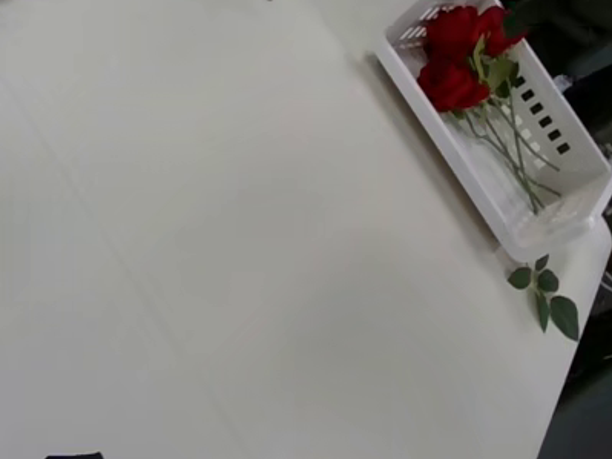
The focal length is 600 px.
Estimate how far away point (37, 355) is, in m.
0.340
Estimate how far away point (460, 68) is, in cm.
79.6
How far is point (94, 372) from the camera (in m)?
0.356
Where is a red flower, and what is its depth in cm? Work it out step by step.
Location: (445, 86)
Endpoints: (434, 59), (468, 108)
Span in pixels = sqrt((468 - 434)**2 + (108 - 59)**2) = 60 px
Actual span ~ 8.1 cm
Distance = focal length * actual span / span in pixels = 600 * 8.1 / 60 = 81.0 cm
